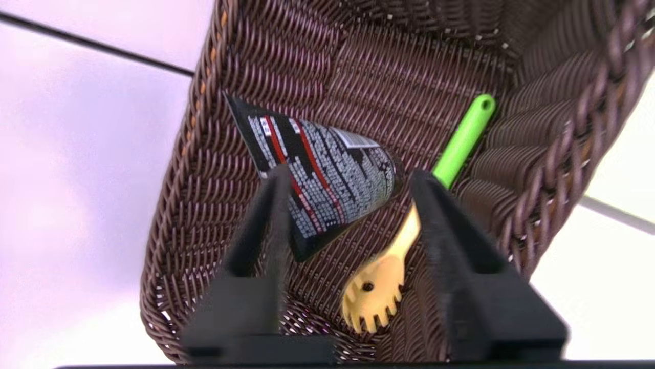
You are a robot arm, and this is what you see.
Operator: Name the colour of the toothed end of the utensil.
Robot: The toothed end is a pale yellow or cream colour.
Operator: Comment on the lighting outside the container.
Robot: The pale surface outside is very bright and looks washed out in places.
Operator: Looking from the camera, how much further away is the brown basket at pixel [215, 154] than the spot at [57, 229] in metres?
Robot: Approximately 0.043 m.
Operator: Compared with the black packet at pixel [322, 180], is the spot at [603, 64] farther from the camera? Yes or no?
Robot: No.
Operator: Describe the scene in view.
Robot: A dark brown woven basket sits on a pale, tiled-looking surface. Inside it are a black packet covered in printed text and a slotted, toothed spoon-like utensil with a green handle. The dark jaws of a gripper reach in from the bottom of the picture.
